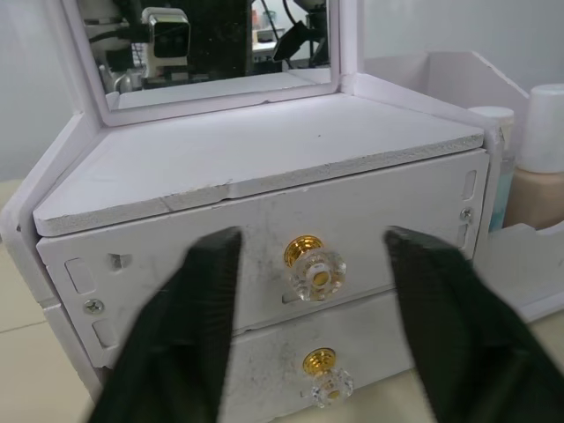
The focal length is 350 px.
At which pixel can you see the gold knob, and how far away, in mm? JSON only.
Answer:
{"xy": [315, 269], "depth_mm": 122}

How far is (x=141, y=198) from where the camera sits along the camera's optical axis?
10.3 centimetres

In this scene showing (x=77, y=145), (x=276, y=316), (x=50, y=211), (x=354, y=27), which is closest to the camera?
(x=50, y=211)

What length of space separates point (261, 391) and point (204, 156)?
0.100 metres

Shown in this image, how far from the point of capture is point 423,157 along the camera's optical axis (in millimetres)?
118

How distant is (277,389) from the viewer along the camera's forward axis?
145mm

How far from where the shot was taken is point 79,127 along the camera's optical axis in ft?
0.581

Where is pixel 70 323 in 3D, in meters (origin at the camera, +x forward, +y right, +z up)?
(0.110, -0.068, -0.037)

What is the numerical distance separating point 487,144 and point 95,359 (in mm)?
158

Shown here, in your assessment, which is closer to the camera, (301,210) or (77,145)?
(301,210)

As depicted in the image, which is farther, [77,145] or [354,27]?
[354,27]

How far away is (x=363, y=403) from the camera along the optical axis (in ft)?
0.530

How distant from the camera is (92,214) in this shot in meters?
0.099

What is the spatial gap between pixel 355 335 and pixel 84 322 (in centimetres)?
10.1

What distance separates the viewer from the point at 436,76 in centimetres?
29.5

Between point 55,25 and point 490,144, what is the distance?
20.4 centimetres

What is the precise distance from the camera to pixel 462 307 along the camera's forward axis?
0.062 m

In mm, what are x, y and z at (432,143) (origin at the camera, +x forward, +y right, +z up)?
(117, 51, 22)
